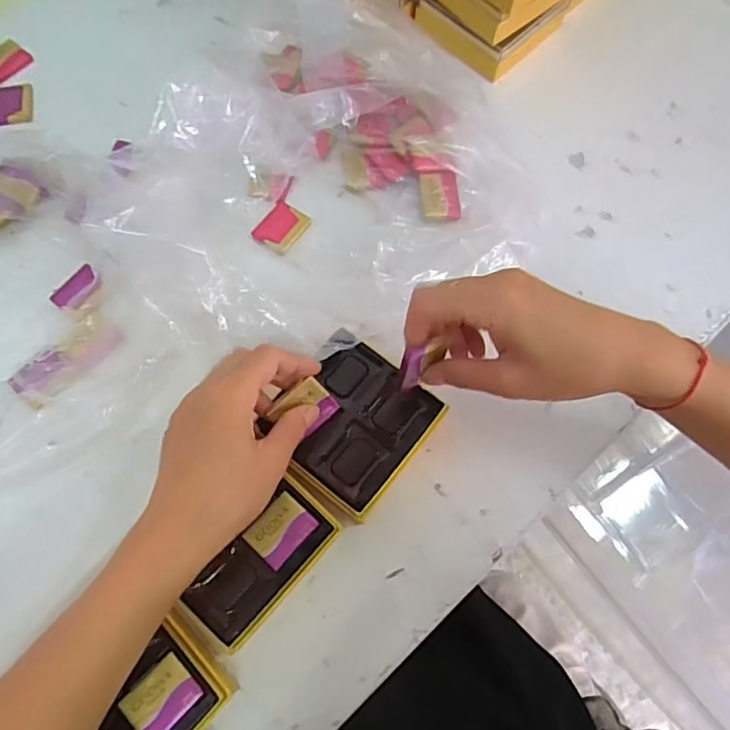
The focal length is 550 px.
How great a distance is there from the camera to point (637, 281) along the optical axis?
44.2 cm

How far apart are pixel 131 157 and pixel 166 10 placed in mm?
203

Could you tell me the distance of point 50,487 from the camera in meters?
0.382

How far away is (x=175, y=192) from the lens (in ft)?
1.437

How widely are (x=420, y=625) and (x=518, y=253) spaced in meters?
0.268

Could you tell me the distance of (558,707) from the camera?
440 mm

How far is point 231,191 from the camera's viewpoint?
450 millimetres

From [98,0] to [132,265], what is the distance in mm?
314

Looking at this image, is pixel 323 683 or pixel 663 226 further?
pixel 663 226

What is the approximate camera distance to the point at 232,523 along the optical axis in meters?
0.281

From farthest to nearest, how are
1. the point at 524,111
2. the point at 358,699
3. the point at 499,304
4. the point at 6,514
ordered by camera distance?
the point at 524,111, the point at 6,514, the point at 358,699, the point at 499,304

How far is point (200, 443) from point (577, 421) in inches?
10.13

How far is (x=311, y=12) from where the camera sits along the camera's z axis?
433mm

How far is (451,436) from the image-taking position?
390mm

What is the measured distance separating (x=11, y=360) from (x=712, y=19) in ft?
2.327

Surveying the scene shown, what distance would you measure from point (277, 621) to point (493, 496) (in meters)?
0.164

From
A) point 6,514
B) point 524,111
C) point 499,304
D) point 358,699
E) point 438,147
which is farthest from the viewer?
point 524,111

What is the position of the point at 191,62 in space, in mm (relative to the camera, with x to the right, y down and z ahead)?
(-161, -281, 512)

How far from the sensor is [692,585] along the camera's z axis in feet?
2.467

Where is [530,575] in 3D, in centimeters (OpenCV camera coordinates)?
(23.5, 29.9, 78.3)

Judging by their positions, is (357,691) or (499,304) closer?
(499,304)

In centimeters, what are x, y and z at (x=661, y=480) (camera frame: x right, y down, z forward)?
(41.6, 16.2, 77.2)

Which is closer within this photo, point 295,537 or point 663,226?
point 295,537
